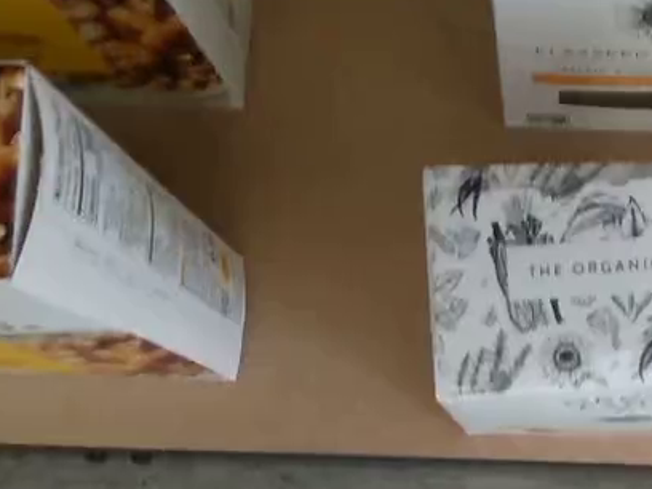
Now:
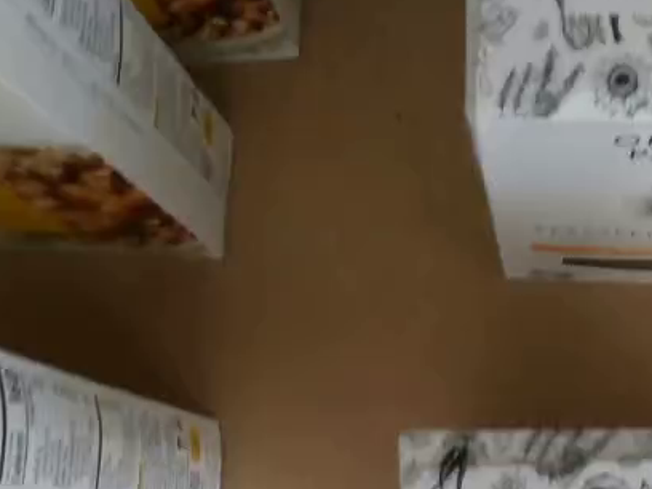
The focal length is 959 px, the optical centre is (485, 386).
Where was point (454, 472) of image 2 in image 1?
[471, 195]
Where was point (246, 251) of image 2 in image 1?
[266, 102]
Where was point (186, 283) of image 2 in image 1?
[211, 131]
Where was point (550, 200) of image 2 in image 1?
[549, 10]
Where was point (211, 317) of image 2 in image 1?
[235, 162]
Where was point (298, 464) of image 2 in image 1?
[316, 295]
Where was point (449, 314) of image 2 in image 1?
[454, 158]
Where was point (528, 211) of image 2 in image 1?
[529, 26]
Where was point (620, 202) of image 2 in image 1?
[612, 11]
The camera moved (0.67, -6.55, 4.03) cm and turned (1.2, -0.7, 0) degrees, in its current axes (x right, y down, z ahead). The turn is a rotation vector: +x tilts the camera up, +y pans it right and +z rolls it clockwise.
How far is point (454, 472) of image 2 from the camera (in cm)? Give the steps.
Same point in image 1: (471, 195)
Lens distortion: small
With the camera's turn undone = (471, 195) rotated by (-1.2, 0.7, 0) degrees = (483, 216)
Parallax in y = 216 - 472 = -256 px
Pixels from centre = 216 - 386 = -170 px
Depth = (focal length * move down - pixels from centre * move ahead) / parallax = (959 * (-6.55) - (-170) * 4.03) / (-256) = (-6281.45 - (-685.1)) / (-256) = -5596.35 / (-256) = 21.9 cm
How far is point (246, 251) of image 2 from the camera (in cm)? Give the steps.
Same point in image 1: (266, 102)
Lens distortion: small
With the camera's turn undone = (266, 102) rotated by (-1.2, 0.7, 0) degrees = (280, 124)
Parallax in y = 124 - 251 = -127 px
Pixels from centre = 124 - 386 = -262 px
Depth = (focal length * move down - pixels from centre * move ahead) / parallax = (959 * (-6.55) - (-262) * 4.03) / (-127) = (-6281.45 - (-1055.86)) / (-127) = -5225.59 / (-127) = 41.1 cm
